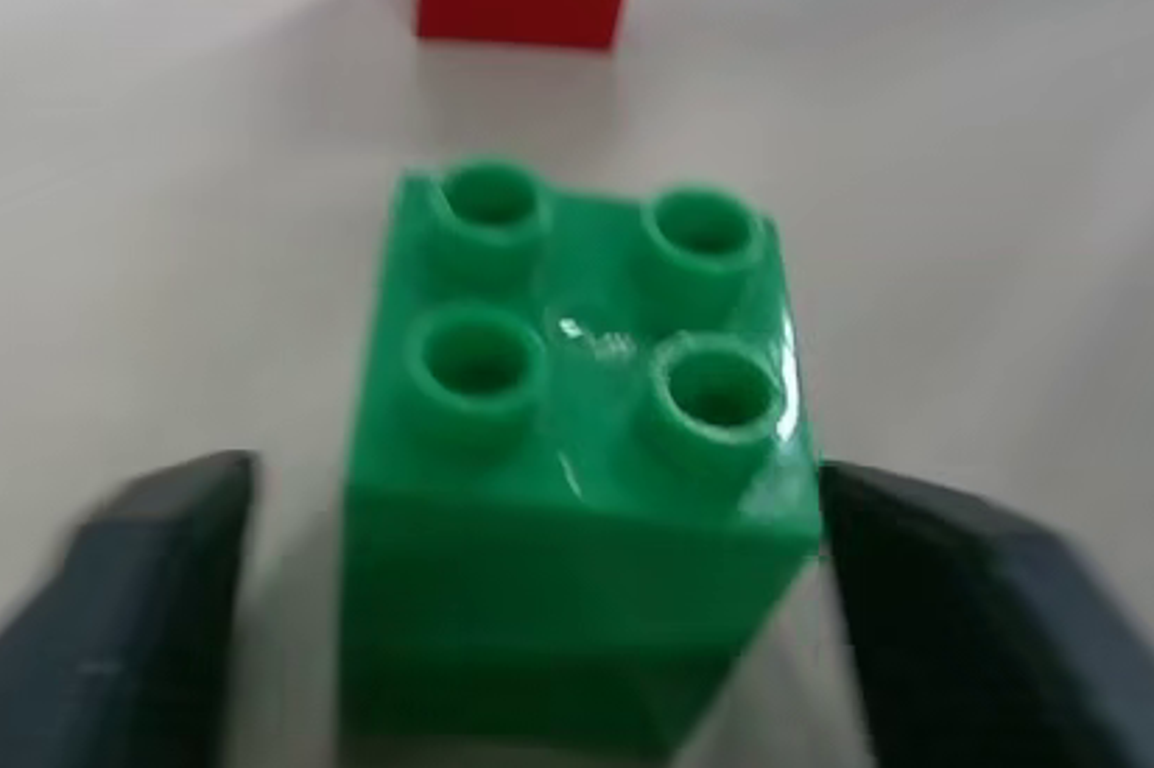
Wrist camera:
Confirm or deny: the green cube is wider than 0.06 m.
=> No
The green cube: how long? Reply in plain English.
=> From one end to the other, the green cube is roughly 0.047 m.
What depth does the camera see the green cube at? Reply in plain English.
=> The green cube has a depth from the camera of 0.075 m.
